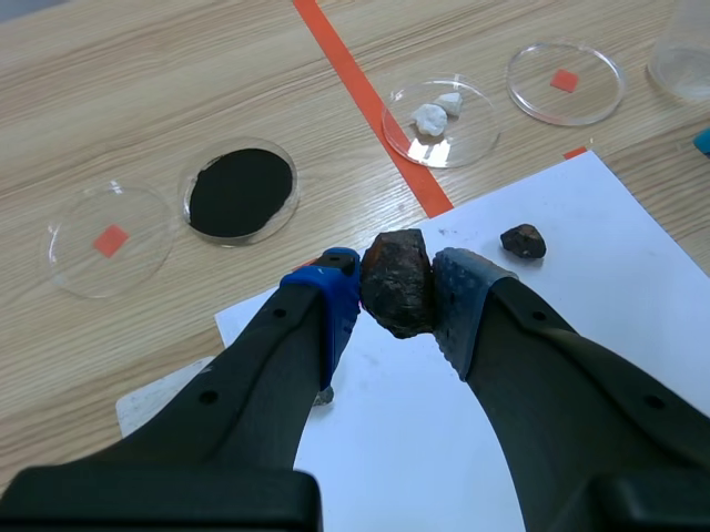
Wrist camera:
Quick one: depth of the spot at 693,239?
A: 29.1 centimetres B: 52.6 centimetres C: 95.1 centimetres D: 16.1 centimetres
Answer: A
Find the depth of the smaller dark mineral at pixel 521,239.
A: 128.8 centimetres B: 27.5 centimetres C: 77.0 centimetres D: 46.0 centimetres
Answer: B
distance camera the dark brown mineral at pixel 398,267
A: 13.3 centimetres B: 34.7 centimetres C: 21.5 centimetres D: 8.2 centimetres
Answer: A
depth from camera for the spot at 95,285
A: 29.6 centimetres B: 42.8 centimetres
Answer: A
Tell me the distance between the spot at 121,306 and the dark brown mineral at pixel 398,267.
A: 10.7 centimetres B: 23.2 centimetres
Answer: B
